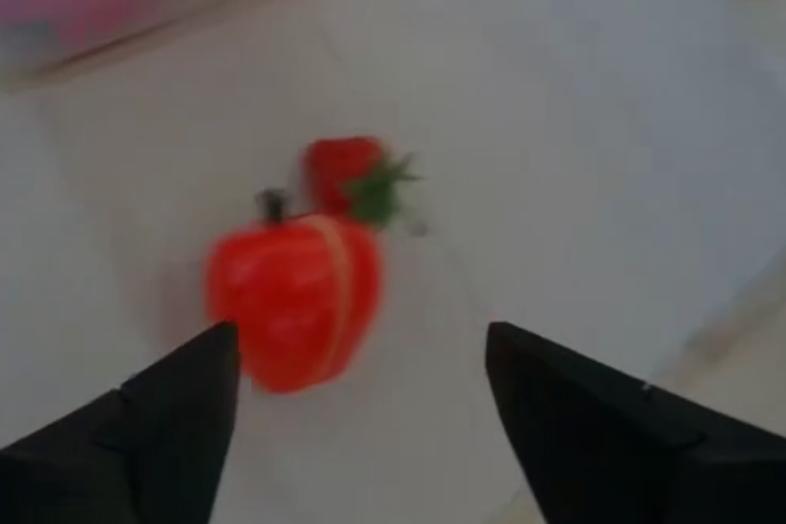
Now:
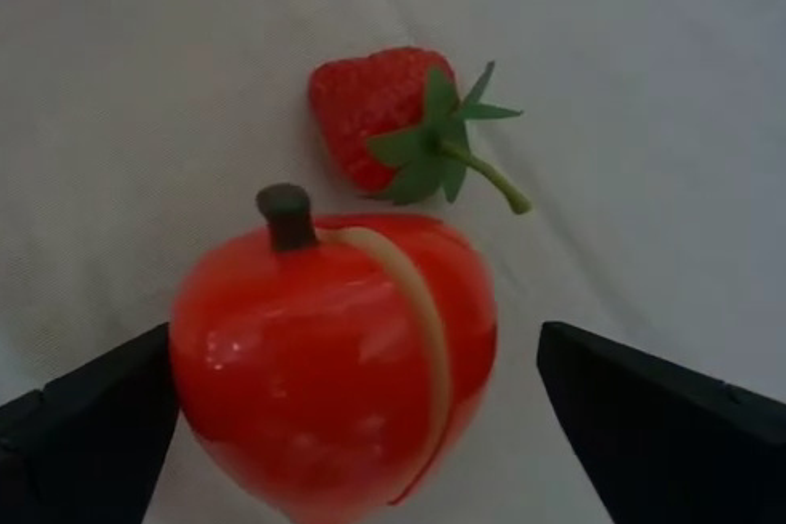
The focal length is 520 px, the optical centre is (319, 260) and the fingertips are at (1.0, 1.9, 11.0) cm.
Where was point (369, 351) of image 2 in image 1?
[311, 278]
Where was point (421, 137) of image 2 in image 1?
[367, 186]
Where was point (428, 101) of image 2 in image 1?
[372, 167]
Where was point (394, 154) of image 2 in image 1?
[351, 194]
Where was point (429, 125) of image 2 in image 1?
[373, 181]
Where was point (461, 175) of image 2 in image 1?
[390, 211]
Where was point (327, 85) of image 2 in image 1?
[318, 152]
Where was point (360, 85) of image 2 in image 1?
[337, 154]
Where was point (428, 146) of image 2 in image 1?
[371, 192]
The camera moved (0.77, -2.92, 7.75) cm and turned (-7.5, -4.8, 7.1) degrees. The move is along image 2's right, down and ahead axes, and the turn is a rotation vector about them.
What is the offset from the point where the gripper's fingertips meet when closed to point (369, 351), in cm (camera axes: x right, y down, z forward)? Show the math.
In image 1: (311, 278)
Lens distortion: small
With the camera's turn undone = (311, 278) rotated by (7.5, 4.8, -7.1) degrees = (353, 208)
Shift in y = 208 - 351 = -143 px
Pixels from centre = 208 - 260 = -52 px
Depth = (focal length * move down - pixels from centre * move ahead) / shift = (520 * (-2.92) - (-52) * 7.75) / (-143) = (-1518.4 - (-403)) / (-143) = -1115.4 / (-143) = 7.8 cm
Right of the camera = (x - centre x) * depth / focal length = (369 - 319) * 7.8 / 520 = 0.8 cm
Down from the camera = (y - centre y) * depth / focal length = (351 - 260) * 7.8 / 520 = 1.4 cm
From the fingertips = (right, down, depth) - fingertips = (0.8, 1.4, 7.8) - (1.0, 1.9, 11.0) = (-0.2, -0.5, -3.2) cm
Between the fingers? maybe
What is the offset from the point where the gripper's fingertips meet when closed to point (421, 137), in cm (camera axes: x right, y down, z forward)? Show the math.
In image 1: (367, 186)
Lens distortion: small
With the camera's turn undone = (367, 186) rotated by (7.5, 4.8, -7.1) degrees = (399, 105)
Shift in y = 105 - 137 = -32 px
Pixels from centre = 105 - 260 = -155 px
Depth = (focal length * move down - pixels from centre * move ahead) / shift = (520 * (-2.92) - (-155) * 7.75) / (-32) = (-1518.4 - (-1201.25)) / (-32) = -317.15 / (-32) = 9.9 cm
Right of the camera = (x - centre x) * depth / focal length = (421 - 319) * 9.9 / 520 = 1.9 cm
Down from the camera = (y - centre y) * depth / focal length = (137 - 260) * 9.9 / 520 = -2.3 cm
From the fingertips = (right, down, depth) - fingertips = (1.9, -2.3, 9.9) - (1.0, 1.9, 11.0) = (0.9, -4.2, -1.1) cm
Between the fingers? no
